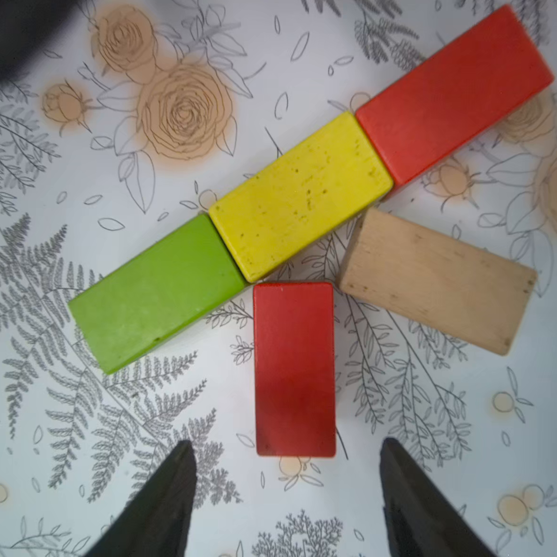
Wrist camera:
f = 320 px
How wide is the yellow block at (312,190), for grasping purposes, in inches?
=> approximately 1.2 inches
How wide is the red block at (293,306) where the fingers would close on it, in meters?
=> approximately 0.028 meters
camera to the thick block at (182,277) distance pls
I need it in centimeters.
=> approximately 11.5 centimeters
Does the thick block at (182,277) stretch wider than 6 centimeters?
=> no
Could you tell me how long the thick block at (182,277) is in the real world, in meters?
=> approximately 0.061 meters
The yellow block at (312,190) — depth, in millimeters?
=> approximately 112 millimeters
